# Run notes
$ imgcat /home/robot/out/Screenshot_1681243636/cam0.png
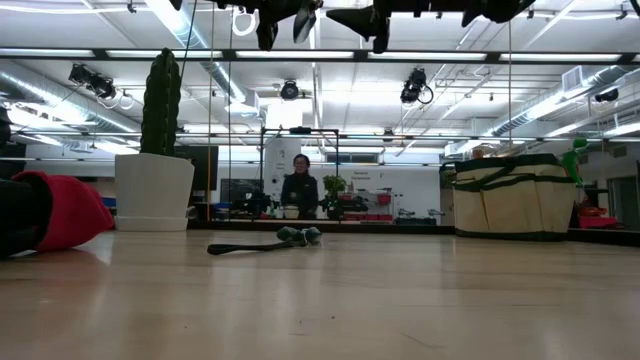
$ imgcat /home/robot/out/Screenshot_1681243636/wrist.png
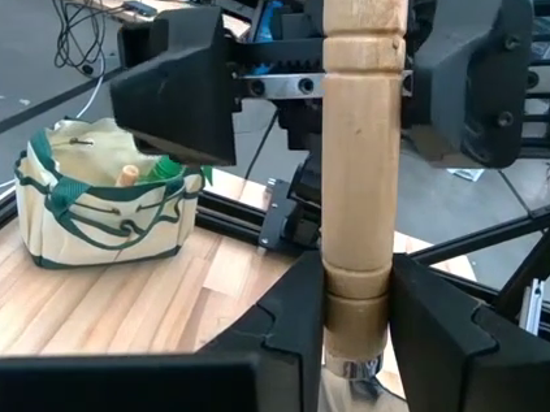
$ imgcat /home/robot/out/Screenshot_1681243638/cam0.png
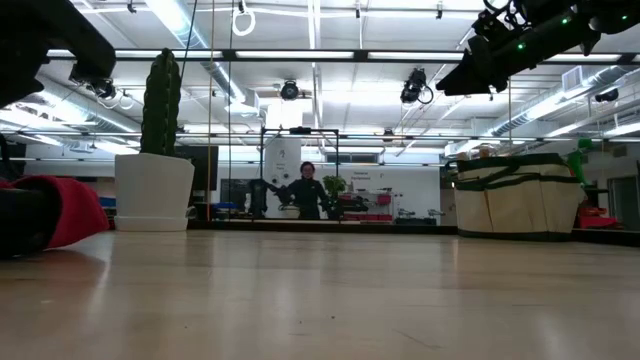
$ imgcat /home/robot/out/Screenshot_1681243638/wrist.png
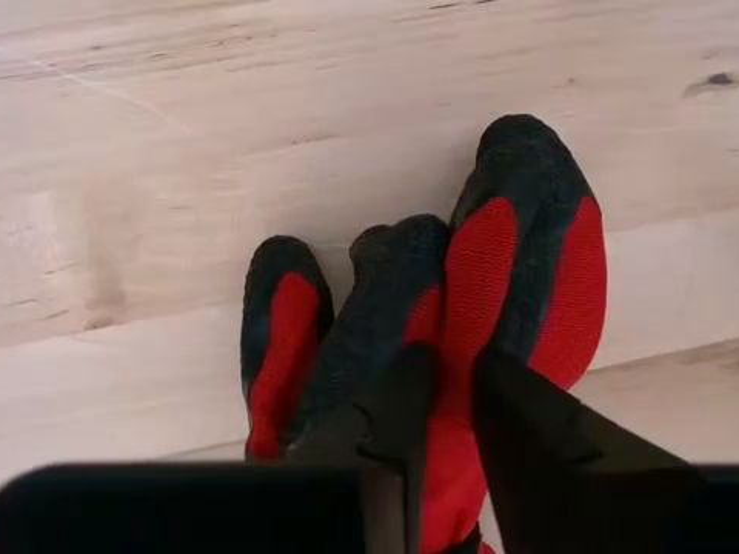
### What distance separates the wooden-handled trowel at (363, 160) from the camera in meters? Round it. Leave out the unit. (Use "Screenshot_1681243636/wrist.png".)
0.09

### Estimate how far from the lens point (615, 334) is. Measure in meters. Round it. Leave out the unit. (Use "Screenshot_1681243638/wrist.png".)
0.17

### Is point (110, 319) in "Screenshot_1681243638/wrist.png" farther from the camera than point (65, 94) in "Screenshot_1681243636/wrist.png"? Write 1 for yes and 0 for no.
0

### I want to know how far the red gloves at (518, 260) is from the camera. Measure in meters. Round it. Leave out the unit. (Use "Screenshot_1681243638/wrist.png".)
0.10

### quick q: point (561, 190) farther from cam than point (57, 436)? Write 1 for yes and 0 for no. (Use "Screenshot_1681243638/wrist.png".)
0

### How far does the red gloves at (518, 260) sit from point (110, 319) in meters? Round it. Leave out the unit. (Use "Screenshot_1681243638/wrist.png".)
0.14

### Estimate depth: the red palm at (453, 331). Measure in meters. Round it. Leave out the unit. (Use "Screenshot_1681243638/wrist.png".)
0.10

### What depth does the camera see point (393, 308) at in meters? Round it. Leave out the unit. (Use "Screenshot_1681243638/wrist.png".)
0.11

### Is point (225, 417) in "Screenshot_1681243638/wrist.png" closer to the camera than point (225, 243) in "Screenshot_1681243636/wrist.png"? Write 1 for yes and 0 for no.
1

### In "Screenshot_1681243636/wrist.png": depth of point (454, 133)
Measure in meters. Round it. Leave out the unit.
0.10

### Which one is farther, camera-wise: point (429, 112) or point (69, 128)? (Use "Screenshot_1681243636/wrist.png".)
point (69, 128)

